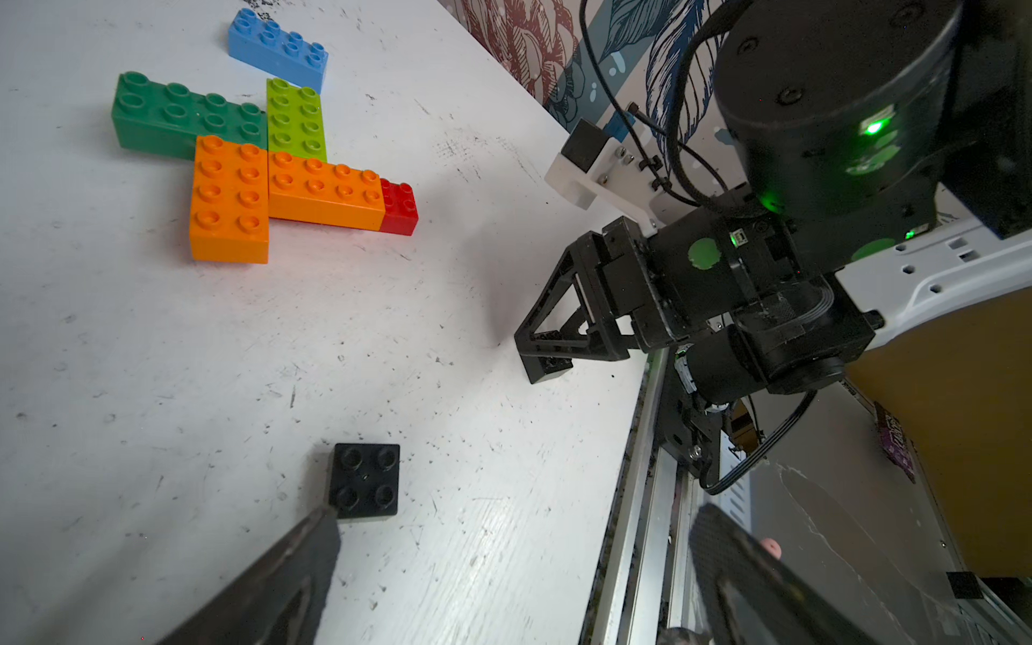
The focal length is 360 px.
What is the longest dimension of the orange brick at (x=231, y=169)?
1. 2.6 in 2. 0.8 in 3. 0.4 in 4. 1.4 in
1.
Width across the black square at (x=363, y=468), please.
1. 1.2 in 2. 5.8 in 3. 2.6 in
1.
